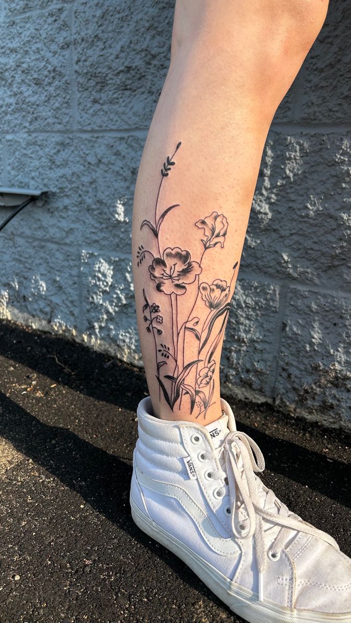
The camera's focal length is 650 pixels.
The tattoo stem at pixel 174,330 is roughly 0.5 cm across.
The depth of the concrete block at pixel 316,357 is 85.1 cm.
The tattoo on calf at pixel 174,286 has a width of 7.9 cm.
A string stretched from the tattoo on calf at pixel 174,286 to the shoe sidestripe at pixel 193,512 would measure 20.5 cm.
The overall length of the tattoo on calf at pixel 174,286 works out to 24.7 cm.
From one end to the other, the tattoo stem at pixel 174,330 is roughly 9.1 cm.
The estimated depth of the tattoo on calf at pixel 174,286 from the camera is 58.7 cm.
